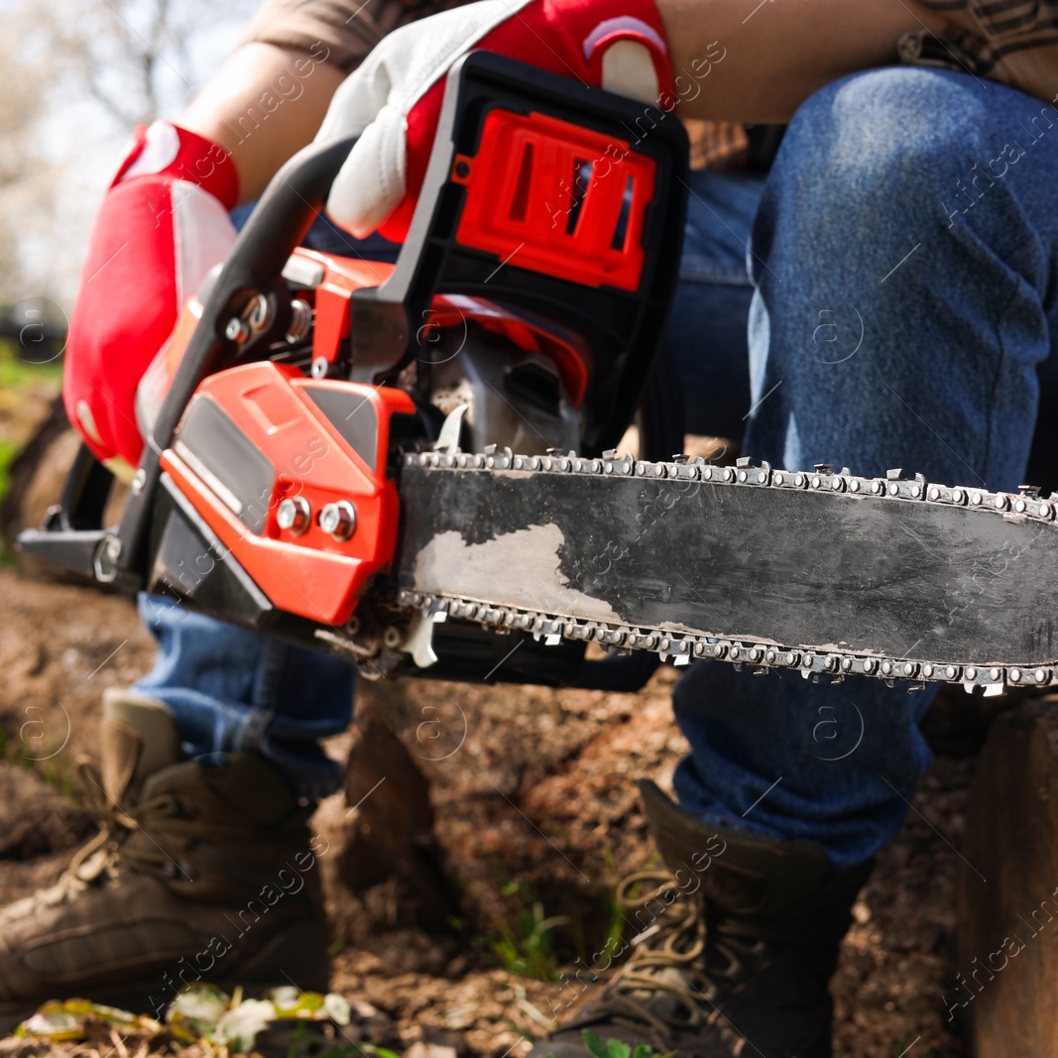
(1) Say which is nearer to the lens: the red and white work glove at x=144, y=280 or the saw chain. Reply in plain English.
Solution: The saw chain is closer.
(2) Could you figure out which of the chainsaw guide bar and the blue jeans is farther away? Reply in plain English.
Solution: My answer is the blue jeans.
